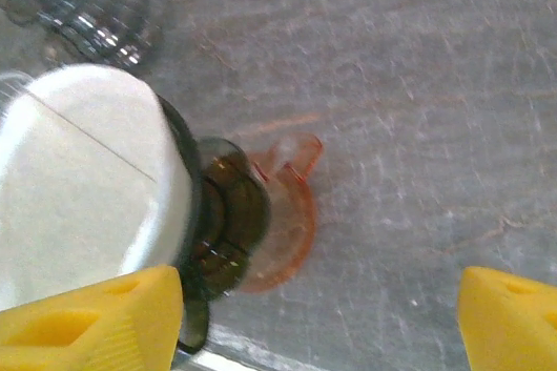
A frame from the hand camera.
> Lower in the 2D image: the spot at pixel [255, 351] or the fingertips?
the spot at pixel [255, 351]
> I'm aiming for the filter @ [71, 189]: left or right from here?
left
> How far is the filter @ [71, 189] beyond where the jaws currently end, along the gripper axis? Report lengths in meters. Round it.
0.07 m
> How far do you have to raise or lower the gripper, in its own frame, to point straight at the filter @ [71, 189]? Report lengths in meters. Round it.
down by 0.02 m
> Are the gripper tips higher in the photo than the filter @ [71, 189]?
no
